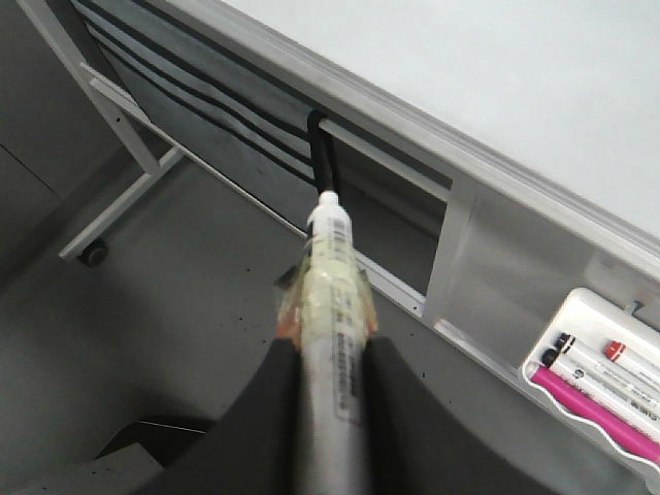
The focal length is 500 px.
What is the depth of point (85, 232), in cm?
114.7
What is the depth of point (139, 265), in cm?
119.1
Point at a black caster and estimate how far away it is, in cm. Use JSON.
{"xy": [95, 253], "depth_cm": 118.1}
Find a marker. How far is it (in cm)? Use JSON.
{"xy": [617, 351], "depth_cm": 37.2}
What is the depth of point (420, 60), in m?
0.283
